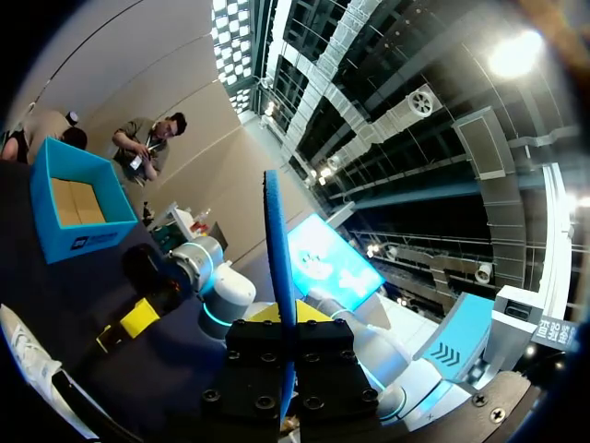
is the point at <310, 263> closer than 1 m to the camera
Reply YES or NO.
NO
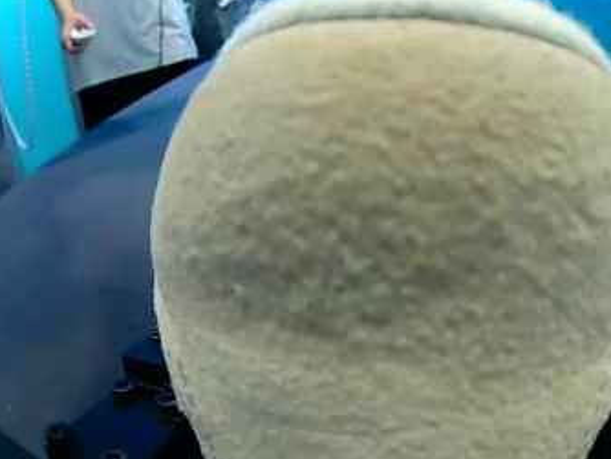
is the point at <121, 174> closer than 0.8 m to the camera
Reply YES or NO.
YES
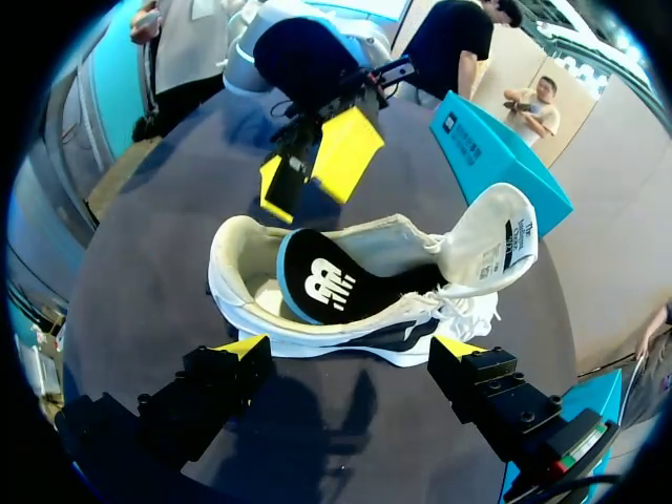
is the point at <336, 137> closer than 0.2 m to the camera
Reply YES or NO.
YES
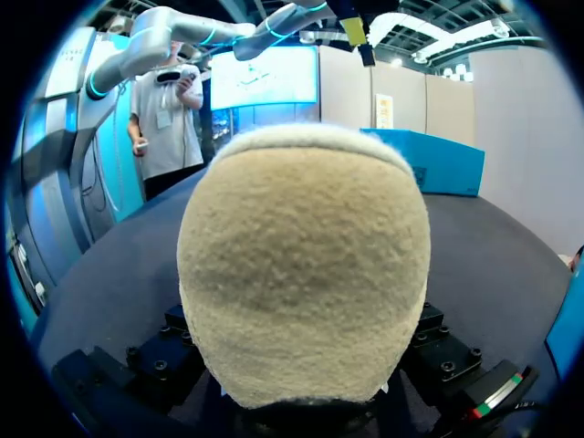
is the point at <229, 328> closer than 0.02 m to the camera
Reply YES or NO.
NO
